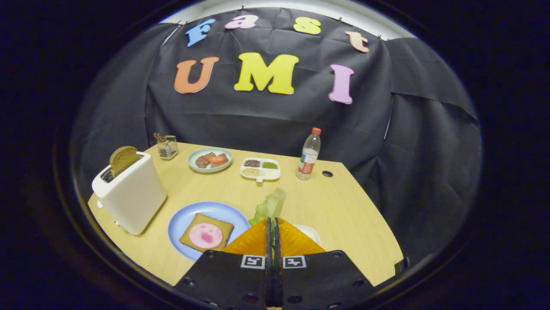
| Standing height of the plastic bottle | 0.223 m |
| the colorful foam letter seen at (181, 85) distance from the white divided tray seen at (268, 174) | 0.867 m |
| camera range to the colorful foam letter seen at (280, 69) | 0.647 m |
